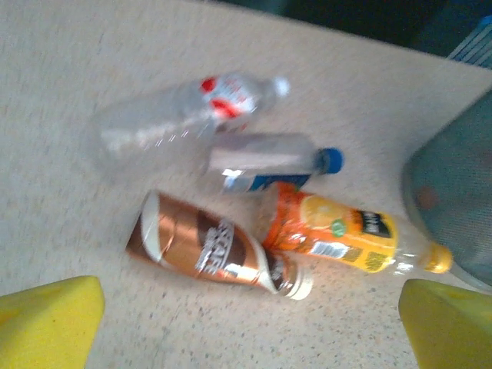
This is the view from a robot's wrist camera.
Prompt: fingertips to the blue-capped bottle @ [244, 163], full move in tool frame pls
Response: left by 0.6 centimeters, down by 4.1 centimeters, forward by 19.9 centimeters

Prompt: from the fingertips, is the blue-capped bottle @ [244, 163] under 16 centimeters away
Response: nope

